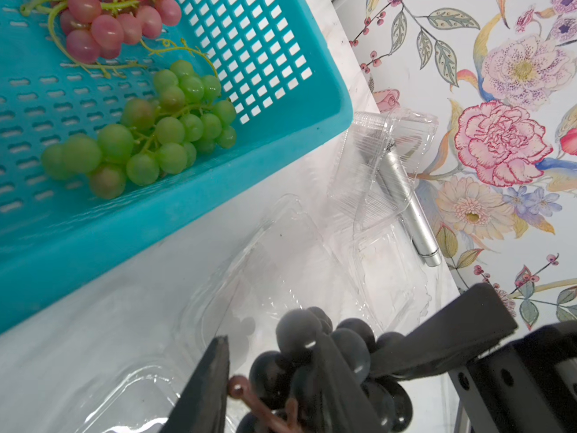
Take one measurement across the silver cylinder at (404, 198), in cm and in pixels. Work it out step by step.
Real span ~ 20.1 cm
Edges: (384, 152), (433, 266)
Span in the image = sqrt((433 - 384)**2 + (266 - 152)**2) = 124 px
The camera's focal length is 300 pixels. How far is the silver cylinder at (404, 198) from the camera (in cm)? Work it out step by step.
Depth = focal length * real span / span in the image = 300 * 20.1 / 124 = 48.6 cm
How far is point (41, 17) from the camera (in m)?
0.19
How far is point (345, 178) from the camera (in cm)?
40.6
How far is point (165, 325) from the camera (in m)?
0.19
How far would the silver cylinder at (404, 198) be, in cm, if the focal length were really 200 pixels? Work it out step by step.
Depth = focal length * real span / span in the image = 200 * 20.1 / 124 = 32.4 cm
